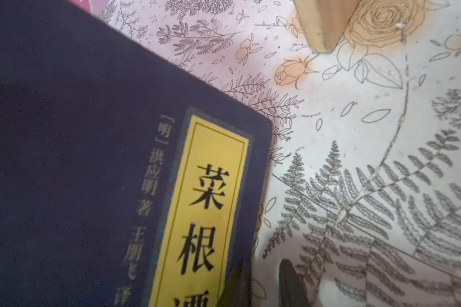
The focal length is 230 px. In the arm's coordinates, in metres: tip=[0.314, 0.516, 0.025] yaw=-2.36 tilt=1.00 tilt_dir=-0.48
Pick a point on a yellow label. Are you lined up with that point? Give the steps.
Yellow label: at (191, 265)
Where the gripper would land, going straight down: (269, 275)
Gap right in the image: about -0.016 m
Gap up in the image: about 0.004 m
Image right, in the arm's axes = (cos(yaw), sin(yaw)) = (cos(-2.36), sin(-2.36)) = (-0.710, -0.704)
Image up, in the arm's axes = (-sin(yaw), cos(yaw)) = (0.704, -0.710)
Move = gap right * image right + gap up * image up = -0.016 * (-0.710, -0.704) + 0.004 * (0.704, -0.710) = (0.014, 0.008) m
New position = tip + move = (0.314, 0.516) + (0.014, 0.008) = (0.328, 0.524) m
Distance to move = sqrt(0.014^2 + 0.008^2) = 0.016 m
Lined up (within 0.02 m)? 0.016 < 0.02, so yes
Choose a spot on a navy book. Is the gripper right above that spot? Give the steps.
Navy book: at (106, 161)
Where the gripper would land, going straight down: (269, 275)
Gap right in the image: about -0.023 m
Gap up in the image: about 0.030 m
Image right, in the arm's axes = (cos(yaw), sin(yaw)) = (cos(-2.36), sin(-2.36)) = (-0.710, -0.704)
Image up, in the arm's axes = (-sin(yaw), cos(yaw)) = (0.704, -0.710)
Move = gap right * image right + gap up * image up = -0.023 * (-0.710, -0.704) + 0.030 * (0.704, -0.710) = (0.037, -0.005) m
New position = tip + move = (0.314, 0.516) + (0.037, -0.005) = (0.351, 0.511) m
Distance to move = sqrt(0.037^2 + (-0.005)^2) = 0.037 m
Lined up (within 0.02 m)? 0.037 >= 0.02, so no
